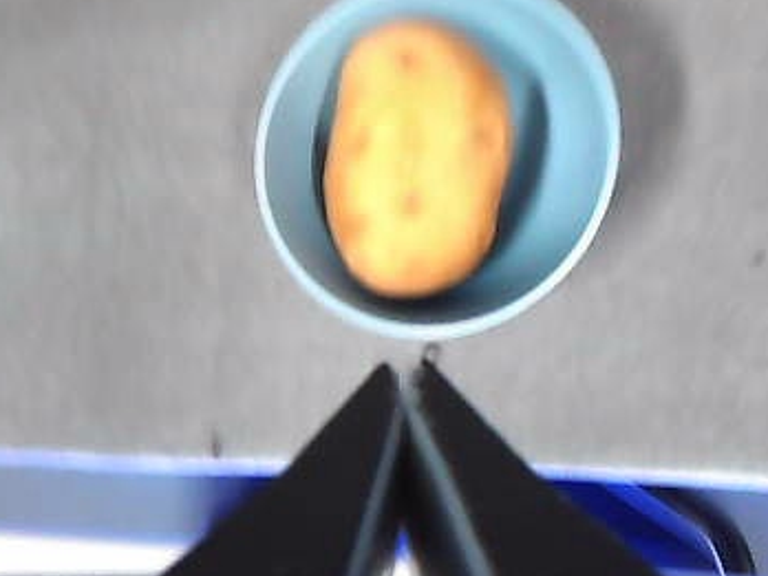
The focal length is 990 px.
Camera distance of the orange-brown potato, in millimeters?
=> The camera is 305mm from the orange-brown potato.
how wide would u say the blue bowl is
In millimeters, please.
=> Probably around 120mm.
How far apart, point to point, are the orange-brown potato at pixel [416, 160] and the blue bowl at pixel [561, 65], in millimeters?
=> That's roughly 62mm.
